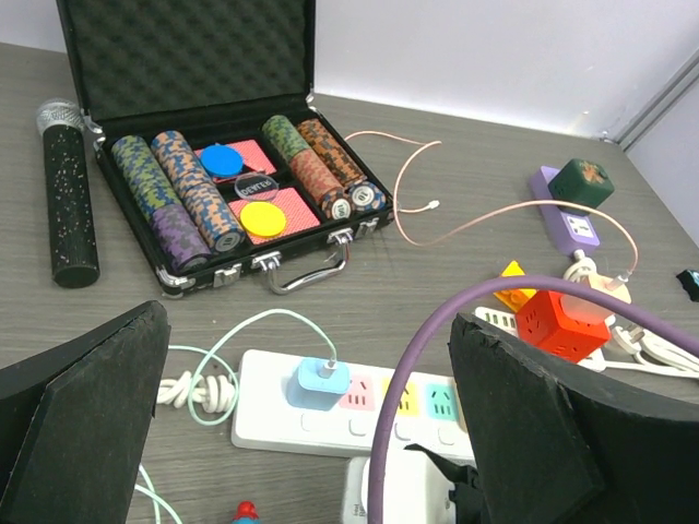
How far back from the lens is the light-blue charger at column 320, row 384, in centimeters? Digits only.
36.6
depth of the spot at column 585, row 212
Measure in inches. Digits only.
28.2
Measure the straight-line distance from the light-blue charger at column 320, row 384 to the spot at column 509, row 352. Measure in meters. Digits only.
0.276
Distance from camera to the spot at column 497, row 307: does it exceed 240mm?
yes
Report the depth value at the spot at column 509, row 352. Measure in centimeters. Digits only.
10.8
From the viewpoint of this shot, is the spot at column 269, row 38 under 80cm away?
yes
